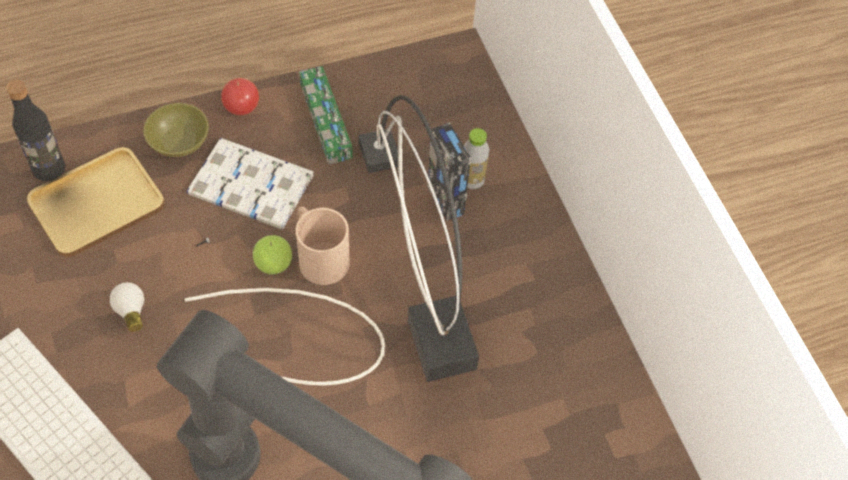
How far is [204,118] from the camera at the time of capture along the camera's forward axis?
6.997 feet

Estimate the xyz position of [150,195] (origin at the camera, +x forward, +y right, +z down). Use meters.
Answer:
(2.078, -0.495, -0.080)

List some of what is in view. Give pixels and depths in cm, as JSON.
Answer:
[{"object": "box", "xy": [325, 115], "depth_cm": 214.4}]

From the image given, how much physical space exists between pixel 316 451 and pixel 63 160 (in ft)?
3.019

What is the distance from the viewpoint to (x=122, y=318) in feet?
6.390

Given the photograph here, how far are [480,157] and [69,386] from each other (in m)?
0.796

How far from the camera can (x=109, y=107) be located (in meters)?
2.951

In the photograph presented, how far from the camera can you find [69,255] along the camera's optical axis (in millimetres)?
2004

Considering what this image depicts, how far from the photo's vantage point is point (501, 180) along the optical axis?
2.129 meters

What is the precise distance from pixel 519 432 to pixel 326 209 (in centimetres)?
49.2

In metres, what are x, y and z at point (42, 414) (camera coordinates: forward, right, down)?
(1.835, -0.609, 0.279)

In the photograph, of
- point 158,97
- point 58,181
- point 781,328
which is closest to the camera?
point 781,328

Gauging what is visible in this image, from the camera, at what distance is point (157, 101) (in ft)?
9.735

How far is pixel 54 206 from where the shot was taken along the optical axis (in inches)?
81.03

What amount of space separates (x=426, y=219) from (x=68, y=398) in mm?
685

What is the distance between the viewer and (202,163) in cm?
212.4

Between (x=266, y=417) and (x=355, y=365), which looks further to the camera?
(x=355, y=365)

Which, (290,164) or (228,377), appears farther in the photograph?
(290,164)
